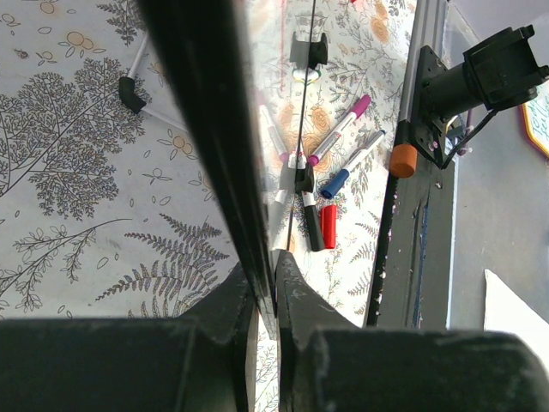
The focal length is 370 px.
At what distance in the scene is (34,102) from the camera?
0.223 metres

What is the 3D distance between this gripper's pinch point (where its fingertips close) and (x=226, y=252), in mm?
136

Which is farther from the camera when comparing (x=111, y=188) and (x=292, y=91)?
(x=292, y=91)

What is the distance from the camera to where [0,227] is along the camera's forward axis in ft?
0.649

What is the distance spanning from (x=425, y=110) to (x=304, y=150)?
0.248m

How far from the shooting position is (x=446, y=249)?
472 millimetres

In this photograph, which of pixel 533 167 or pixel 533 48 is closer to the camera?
pixel 533 48

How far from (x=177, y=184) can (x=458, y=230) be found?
403mm

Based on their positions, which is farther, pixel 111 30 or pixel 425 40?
pixel 425 40

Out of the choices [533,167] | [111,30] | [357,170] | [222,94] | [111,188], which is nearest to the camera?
[222,94]

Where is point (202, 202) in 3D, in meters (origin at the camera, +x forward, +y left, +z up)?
(0.278, 0.055, 0.003)

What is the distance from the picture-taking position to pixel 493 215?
59.0cm

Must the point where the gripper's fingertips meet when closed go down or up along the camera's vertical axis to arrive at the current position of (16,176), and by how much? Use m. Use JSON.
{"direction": "up", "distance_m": 0.037}

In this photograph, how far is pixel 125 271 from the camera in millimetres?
232

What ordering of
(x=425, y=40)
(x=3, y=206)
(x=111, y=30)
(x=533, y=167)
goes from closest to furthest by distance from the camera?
(x=3, y=206)
(x=111, y=30)
(x=425, y=40)
(x=533, y=167)

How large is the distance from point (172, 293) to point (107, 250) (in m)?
0.051

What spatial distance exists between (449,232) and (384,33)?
29.0 centimetres

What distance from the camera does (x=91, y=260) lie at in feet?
0.727

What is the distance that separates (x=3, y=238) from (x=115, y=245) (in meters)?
0.059

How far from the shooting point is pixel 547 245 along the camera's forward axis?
0.714 m

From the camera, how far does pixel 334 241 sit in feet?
1.135

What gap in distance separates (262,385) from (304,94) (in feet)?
0.892

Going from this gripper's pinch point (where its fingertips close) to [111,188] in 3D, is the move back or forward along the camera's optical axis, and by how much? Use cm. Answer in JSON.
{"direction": "forward", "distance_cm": 9.0}

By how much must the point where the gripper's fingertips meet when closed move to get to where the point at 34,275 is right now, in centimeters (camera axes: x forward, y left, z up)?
(5.3, 13.0, -1.8)

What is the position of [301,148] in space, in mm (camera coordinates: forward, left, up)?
(356, -26, 56)

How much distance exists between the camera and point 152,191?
0.839 feet

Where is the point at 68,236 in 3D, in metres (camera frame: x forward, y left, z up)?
(0.217, 0.123, -0.018)
